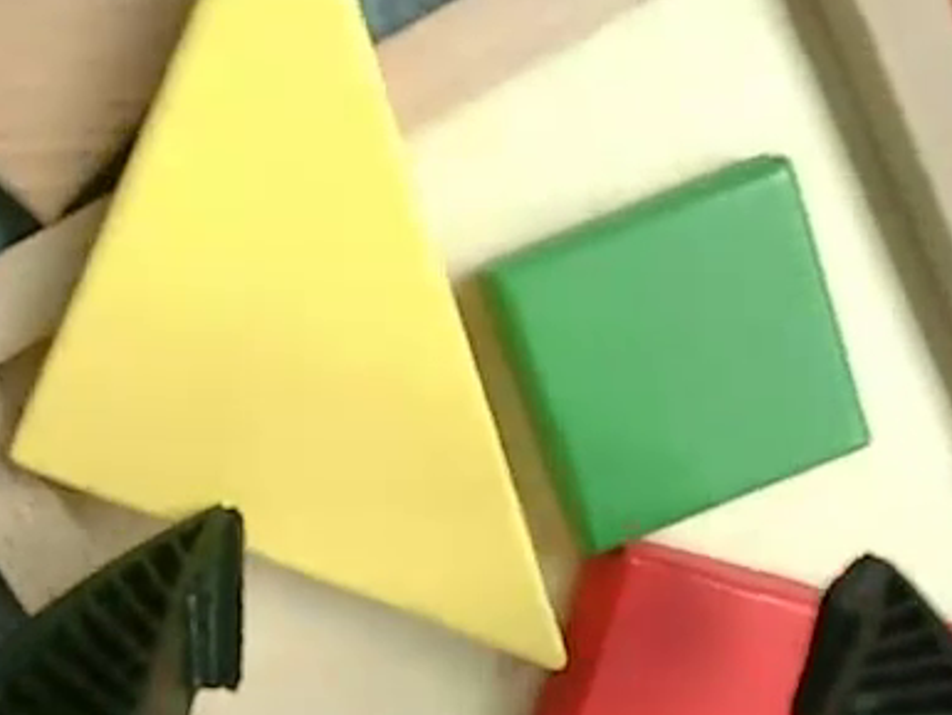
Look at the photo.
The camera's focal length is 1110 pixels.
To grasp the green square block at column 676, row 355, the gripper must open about three centimetres.
